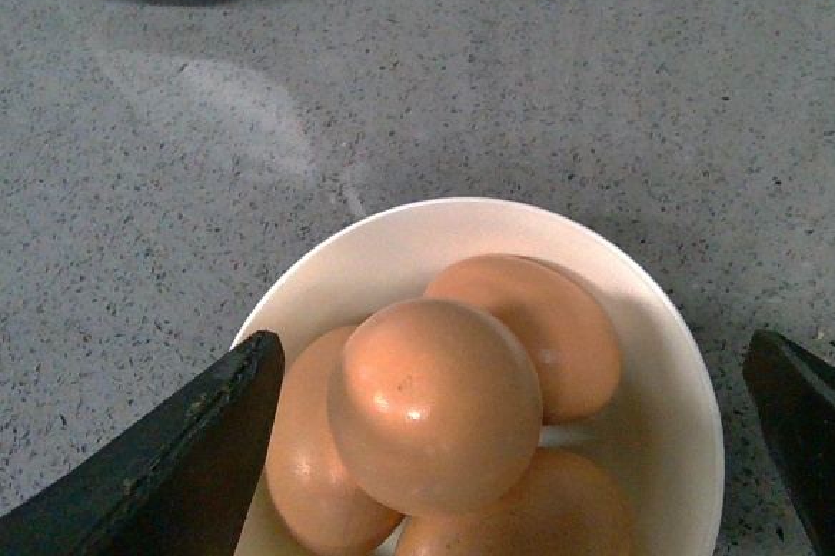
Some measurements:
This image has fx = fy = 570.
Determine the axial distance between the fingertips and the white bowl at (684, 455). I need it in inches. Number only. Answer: 0.2
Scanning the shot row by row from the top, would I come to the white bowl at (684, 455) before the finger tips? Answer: no
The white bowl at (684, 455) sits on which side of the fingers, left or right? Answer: right
